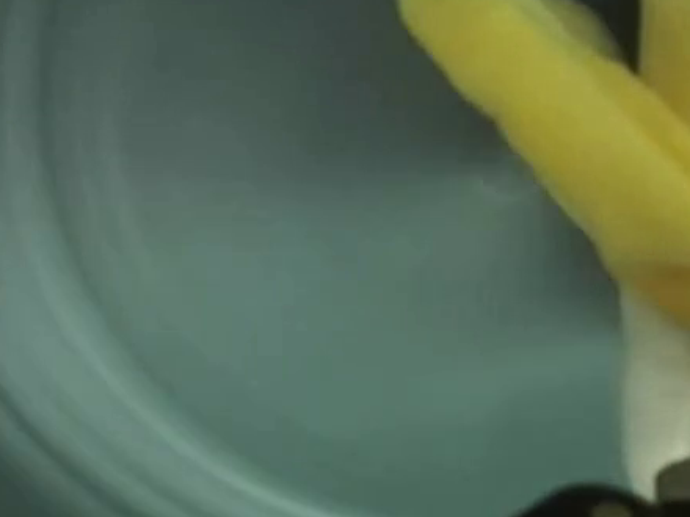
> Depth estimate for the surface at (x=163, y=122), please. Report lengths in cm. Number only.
21.8
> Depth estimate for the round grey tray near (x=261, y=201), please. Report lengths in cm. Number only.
22.4
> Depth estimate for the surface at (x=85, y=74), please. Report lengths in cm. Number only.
21.3
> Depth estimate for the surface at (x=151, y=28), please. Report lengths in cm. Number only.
21.1
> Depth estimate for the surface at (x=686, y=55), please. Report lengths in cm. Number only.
14.1
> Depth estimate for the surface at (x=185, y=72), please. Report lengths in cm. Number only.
21.4
